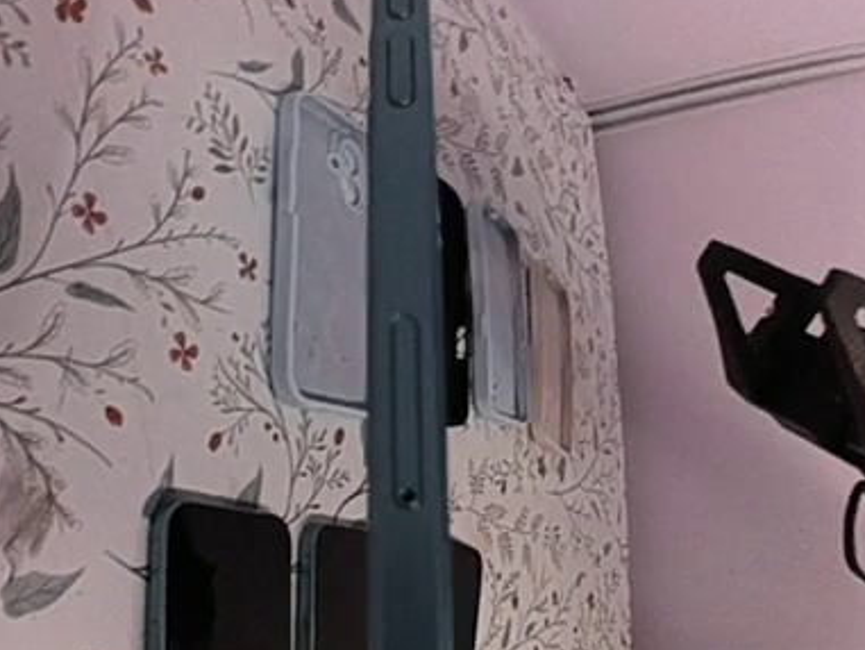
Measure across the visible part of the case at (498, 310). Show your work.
Actual size ≈ 15.4 cm
Edge pixels: (496, 211), (502, 420)
Size in pixels = sqrt((502 - 496)^2 + (420 - 211)^2) = 209 px
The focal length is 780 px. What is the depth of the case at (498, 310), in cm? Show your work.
Depth = focal length * actual size / size in pixels = 780 * 15.4 / 209 = 57.5 cm
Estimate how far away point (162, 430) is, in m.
0.261
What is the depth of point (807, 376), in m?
0.336
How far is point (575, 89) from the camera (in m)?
0.913
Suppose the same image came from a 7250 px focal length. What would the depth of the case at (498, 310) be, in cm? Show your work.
Depth = focal length * actual size / size in pixels = 7250 * 15.4 / 209 = 534.2 cm
